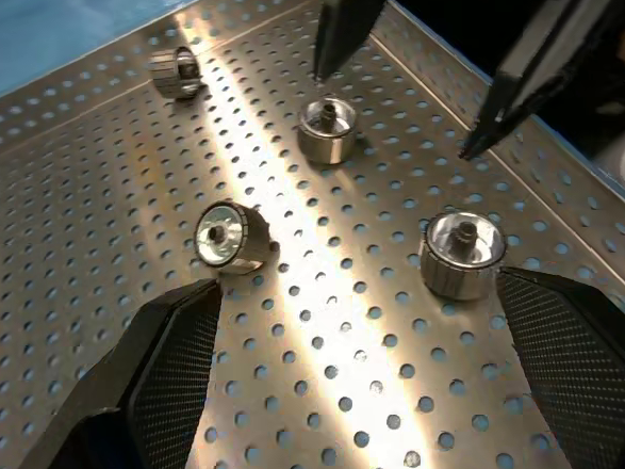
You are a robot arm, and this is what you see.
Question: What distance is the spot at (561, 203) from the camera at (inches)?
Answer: Roughly 7.9 inches.

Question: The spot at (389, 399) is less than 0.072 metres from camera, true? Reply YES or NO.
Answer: NO.

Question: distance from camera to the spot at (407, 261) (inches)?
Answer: Roughly 8.2 inches.

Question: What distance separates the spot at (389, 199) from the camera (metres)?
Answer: Roughly 0.227 metres.

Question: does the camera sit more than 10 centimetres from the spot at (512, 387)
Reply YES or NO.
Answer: YES.

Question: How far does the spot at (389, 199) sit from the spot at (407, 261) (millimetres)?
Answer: Roughly 38 millimetres.

